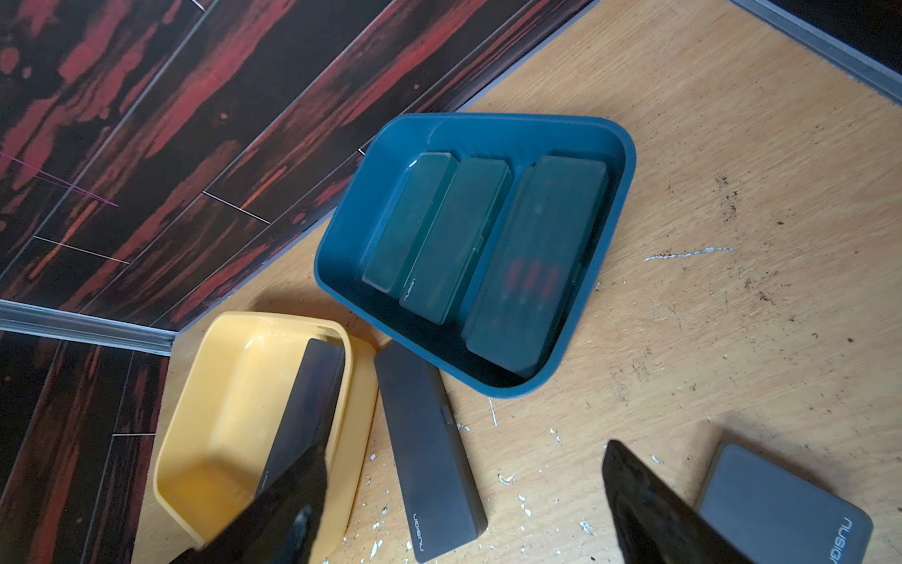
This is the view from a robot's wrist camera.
I need to point straight at the blue tray located at <518, 139>. How much left/right, how much up/down?
Answer:
2.4in right, 2.4in up
Tell me the along-axis distance from the gripper's tips to the blue tray located at <518, 139>.
Answer:
12.3in
